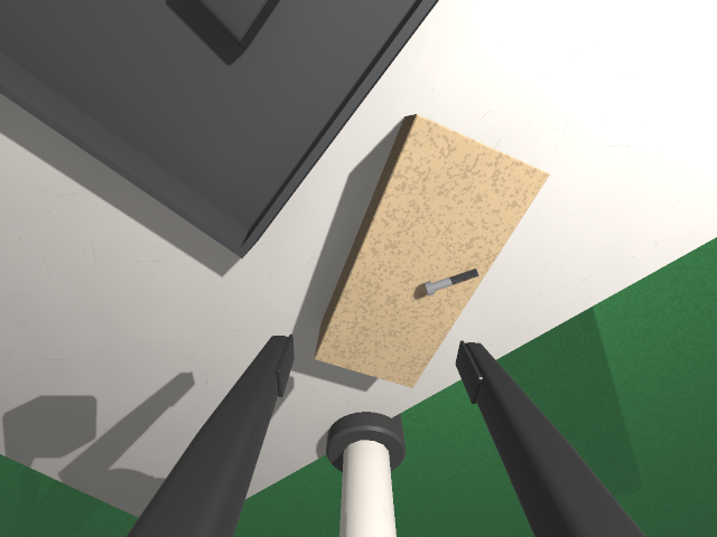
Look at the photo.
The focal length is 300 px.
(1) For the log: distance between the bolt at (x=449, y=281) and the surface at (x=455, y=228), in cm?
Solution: It's about 3 centimetres.
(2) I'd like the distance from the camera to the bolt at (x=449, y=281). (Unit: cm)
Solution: Estimated at 20 centimetres.
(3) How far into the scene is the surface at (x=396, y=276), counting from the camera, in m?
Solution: That's 0.20 metres.
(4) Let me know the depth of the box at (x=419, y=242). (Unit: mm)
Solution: The box at (x=419, y=242) sits about 191 millimetres away.
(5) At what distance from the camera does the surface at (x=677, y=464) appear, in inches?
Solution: I'd say 72 inches.
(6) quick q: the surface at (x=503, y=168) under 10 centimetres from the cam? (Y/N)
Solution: N.
